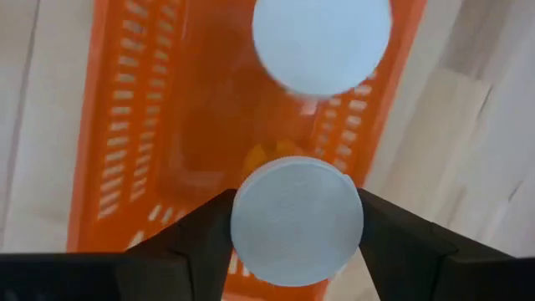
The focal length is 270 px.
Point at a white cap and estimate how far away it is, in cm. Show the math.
Pixel: (298, 218)
Edge pixels: (231, 221), (363, 221)
Apparent size = 363 - 231 = 132 px
Physical size ~ 4.4 cm
Depth = focal length * physical size / apparent size = 270 * 4.4 / 132 = 9.0 cm
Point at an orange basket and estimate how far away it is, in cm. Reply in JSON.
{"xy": [190, 113], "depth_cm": 15.7}
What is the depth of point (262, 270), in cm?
9.1
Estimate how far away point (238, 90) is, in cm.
15.6
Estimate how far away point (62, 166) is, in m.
0.162
